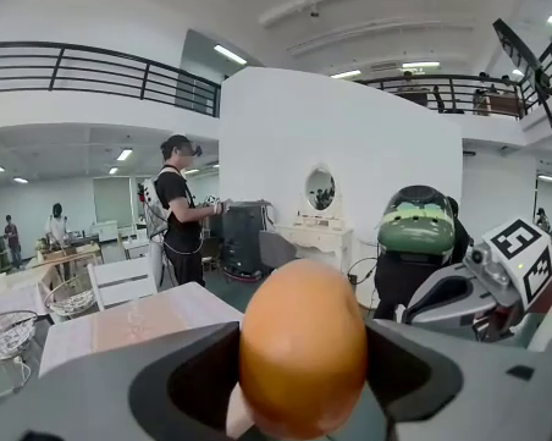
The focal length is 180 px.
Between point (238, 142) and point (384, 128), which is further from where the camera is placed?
point (238, 142)

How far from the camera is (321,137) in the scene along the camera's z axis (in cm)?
244.1

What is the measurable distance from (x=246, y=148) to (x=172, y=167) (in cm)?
219.9

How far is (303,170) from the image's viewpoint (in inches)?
104.78

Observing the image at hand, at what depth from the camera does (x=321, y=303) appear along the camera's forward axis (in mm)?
66

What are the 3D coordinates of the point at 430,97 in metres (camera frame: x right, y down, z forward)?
(3.376, -2.930, 2.914)

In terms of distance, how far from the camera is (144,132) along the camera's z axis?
3.052 meters

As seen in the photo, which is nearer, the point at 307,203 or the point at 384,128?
the point at 384,128

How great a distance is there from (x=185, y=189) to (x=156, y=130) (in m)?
2.464

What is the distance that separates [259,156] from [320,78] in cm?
157.4

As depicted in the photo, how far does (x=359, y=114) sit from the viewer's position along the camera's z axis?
2.083 meters

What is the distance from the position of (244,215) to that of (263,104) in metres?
2.046

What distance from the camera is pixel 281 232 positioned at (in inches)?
100.28

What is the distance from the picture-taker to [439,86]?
261.6cm

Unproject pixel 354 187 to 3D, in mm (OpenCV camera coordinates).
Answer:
(1008, -441, 2232)

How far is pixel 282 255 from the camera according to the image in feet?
5.845

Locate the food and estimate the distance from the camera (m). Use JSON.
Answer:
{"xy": [304, 349], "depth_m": 0.056}

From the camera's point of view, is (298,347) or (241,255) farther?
(241,255)
